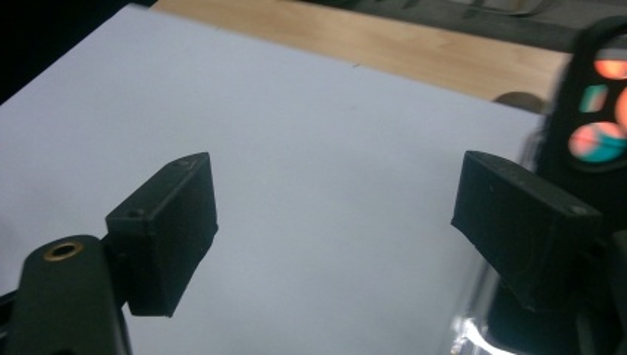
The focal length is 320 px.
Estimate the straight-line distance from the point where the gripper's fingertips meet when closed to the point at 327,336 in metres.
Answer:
0.13

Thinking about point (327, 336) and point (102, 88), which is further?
point (102, 88)

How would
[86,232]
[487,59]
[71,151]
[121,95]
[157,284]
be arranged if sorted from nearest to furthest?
[157,284] < [86,232] < [487,59] < [71,151] < [121,95]

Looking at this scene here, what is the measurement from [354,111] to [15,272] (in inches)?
13.09

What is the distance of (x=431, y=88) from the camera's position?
28.6cm

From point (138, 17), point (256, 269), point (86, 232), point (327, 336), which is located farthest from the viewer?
point (138, 17)

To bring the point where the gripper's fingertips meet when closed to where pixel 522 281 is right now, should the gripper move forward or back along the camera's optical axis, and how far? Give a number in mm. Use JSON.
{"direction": "back", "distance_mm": 35}

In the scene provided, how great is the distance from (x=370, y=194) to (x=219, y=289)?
0.13 m

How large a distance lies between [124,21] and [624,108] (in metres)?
0.58

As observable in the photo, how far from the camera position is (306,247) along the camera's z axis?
234 millimetres

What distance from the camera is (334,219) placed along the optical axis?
0.790ft

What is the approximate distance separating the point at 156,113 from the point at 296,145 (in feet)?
0.58

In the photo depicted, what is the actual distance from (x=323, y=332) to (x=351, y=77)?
0.747 feet

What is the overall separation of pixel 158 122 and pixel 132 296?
31.1 cm

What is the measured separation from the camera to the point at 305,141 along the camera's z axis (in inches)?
11.23

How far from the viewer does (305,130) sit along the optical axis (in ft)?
0.96

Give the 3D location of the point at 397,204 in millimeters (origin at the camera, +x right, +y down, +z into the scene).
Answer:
(62, 19, 236)

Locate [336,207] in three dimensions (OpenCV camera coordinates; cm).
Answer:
(1.8, 2.2, 24.5)

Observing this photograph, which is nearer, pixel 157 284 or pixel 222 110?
pixel 157 284

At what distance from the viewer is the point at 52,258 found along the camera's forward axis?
0.214ft

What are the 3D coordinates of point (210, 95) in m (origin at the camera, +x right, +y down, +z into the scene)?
(-0.110, -0.090, 0.346)

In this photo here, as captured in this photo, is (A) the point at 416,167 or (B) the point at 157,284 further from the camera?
(A) the point at 416,167

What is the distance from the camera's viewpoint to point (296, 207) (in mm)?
253

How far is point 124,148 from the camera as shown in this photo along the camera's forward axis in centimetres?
33.3

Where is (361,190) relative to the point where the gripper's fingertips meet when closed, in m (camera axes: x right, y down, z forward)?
(0.029, 0.001, 0.136)

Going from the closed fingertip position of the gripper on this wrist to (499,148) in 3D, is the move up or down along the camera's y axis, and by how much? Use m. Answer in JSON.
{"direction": "up", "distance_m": 0.031}

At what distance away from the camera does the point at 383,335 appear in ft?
0.64
